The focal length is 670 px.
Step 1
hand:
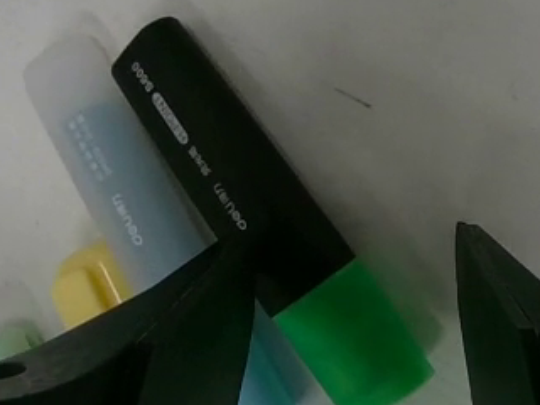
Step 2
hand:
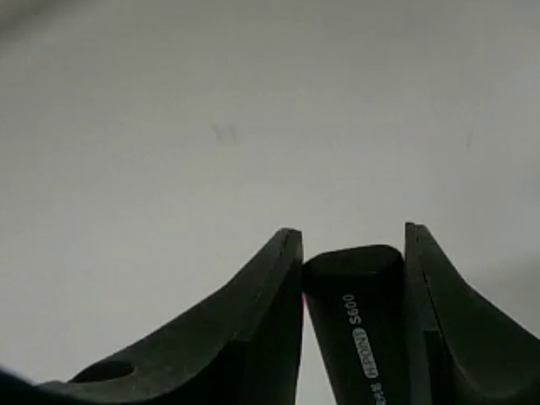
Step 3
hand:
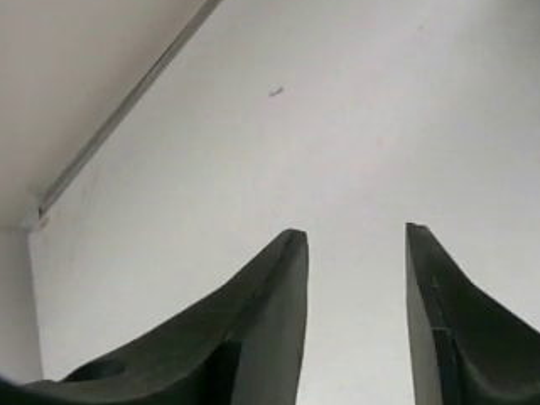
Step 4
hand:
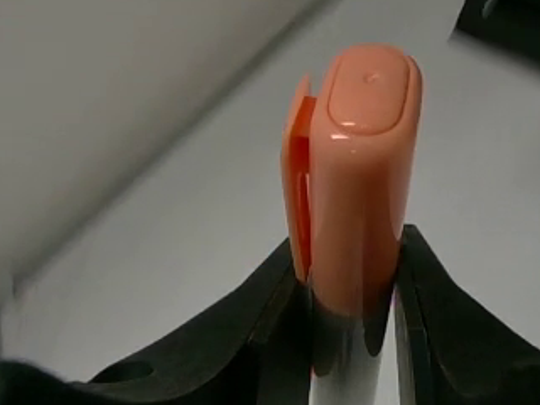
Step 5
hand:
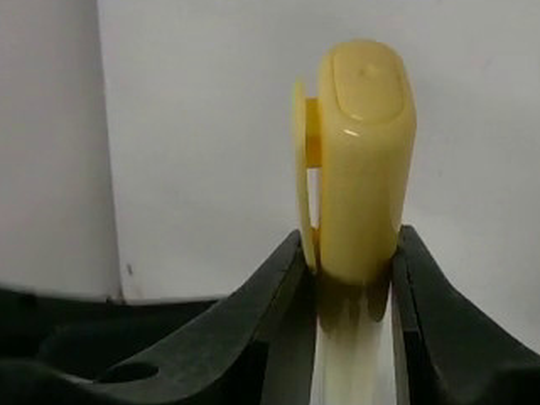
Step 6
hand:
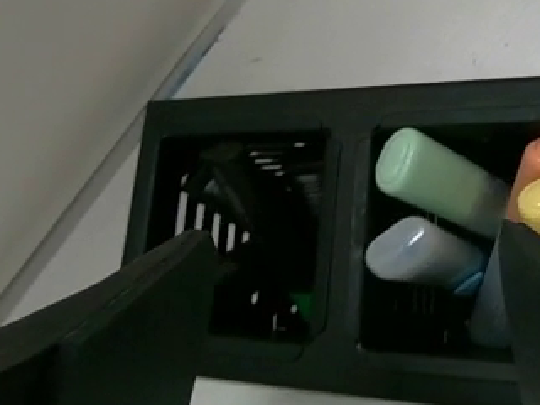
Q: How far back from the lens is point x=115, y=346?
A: 4.0 inches.
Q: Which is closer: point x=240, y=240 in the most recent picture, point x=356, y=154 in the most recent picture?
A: Point x=356, y=154 in the most recent picture.
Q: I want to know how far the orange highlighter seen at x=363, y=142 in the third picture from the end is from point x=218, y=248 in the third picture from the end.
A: 18.7 inches.
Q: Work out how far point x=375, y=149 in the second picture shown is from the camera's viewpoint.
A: 13.3 inches.
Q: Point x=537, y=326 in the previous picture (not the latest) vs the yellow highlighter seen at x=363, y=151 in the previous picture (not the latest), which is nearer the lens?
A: The yellow highlighter seen at x=363, y=151 in the previous picture (not the latest).
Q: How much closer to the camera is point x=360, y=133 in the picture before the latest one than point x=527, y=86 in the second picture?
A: 7.5 inches.
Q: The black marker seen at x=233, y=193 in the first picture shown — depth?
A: 6.2 inches.
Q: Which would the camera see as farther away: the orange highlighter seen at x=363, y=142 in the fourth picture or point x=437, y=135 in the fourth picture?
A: Point x=437, y=135 in the fourth picture.
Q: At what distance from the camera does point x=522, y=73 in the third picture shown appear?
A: 13.5 inches.
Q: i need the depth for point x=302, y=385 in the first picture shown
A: 7.0 inches.
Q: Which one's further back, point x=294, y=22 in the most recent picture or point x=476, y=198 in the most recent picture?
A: Point x=294, y=22 in the most recent picture.
